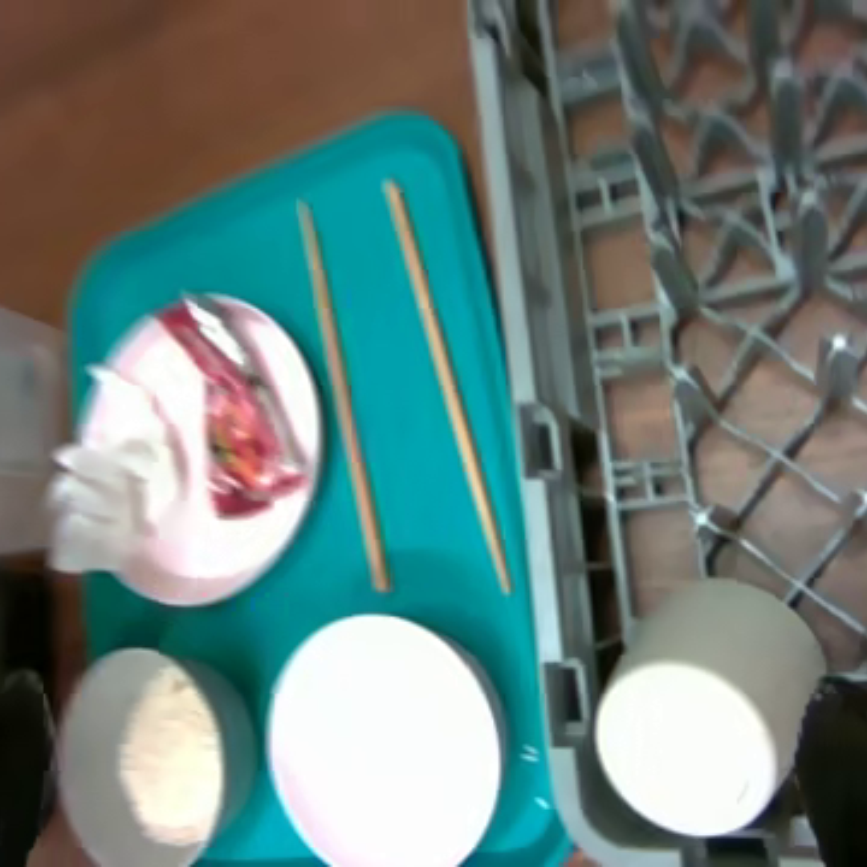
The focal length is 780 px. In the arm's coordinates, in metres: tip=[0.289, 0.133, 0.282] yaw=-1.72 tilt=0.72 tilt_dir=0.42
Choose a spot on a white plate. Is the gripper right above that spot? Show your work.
White plate: pixel (384, 718)
Spot straight below the gripper: (674, 611)
Gap right in the picture ≈ -0.151 m
Gap up in the picture ≈ -0.062 m
Picture right, in the arm's axes = (cos(yaw), sin(yaw)) = (cos(-1.72), sin(-1.72)) = (-0.149, -0.989)
Picture up, in the arm's axes = (-sin(yaw), cos(yaw)) = (0.989, -0.149)
Move = gap right × picture right + gap up × picture up = -0.151 × (-0.149, -0.989) + (-0.062) × (0.989, -0.149) = (-0.039, 0.159) m
New position = tip + move = (0.289, 0.133) + (-0.039, 0.159) = (0.250, 0.292) m
Distance to move = √((-0.039)² + 0.159²) = 0.164 m
Lined up (within 0.02 m)? 0.164 ≥ 0.02, so no
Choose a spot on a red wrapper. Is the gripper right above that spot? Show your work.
Red wrapper: pixel (254, 480)
Spot straight below the gripper: (674, 611)
Gap right in the picture ≈ -0.239 m
Gap up in the picture ≈ 0.061 m
Picture right, in the arm's axes = (cos(yaw), sin(yaw)) = (cos(-1.72), sin(-1.72)) = (-0.149, -0.989)
Picture up, in the arm's axes = (-sin(yaw), cos(yaw)) = (0.989, -0.149)
Move = gap right × picture right + gap up × picture up = -0.239 × (-0.149, -0.989) + 0.061 × (0.989, -0.149) = (0.096, 0.227) m
New position = tip + move = (0.289, 0.133) + (0.096, 0.227) = (0.385, 0.360) m
Distance to move = √(0.096² + 0.227²) = 0.246 m
Lined up (within 0.02 m)? 0.246 ≥ 0.02, so no
